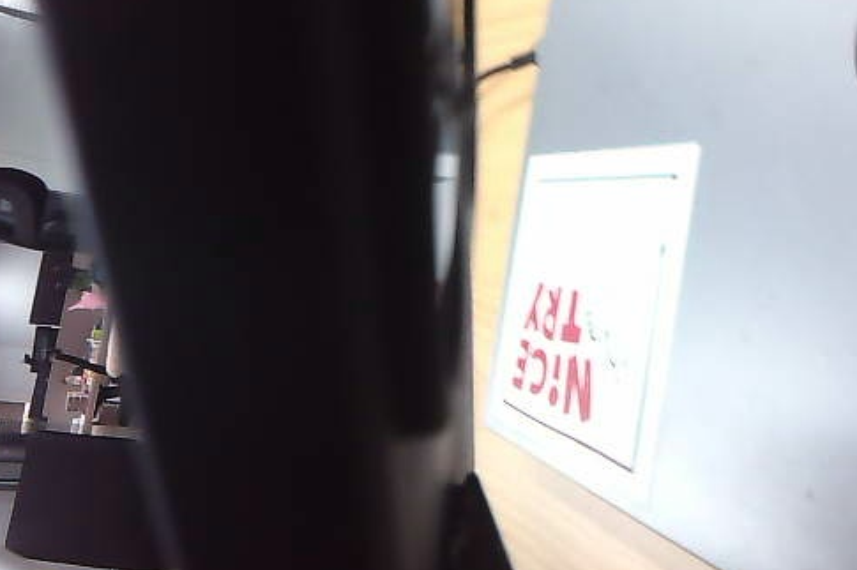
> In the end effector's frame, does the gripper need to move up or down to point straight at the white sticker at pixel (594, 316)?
down
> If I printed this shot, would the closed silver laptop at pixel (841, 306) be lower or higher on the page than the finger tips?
higher
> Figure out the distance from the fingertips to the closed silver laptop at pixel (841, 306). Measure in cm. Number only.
9.7
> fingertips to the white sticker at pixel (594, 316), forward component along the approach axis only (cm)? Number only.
11.7
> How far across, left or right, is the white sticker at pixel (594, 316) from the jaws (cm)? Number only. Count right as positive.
+3.4
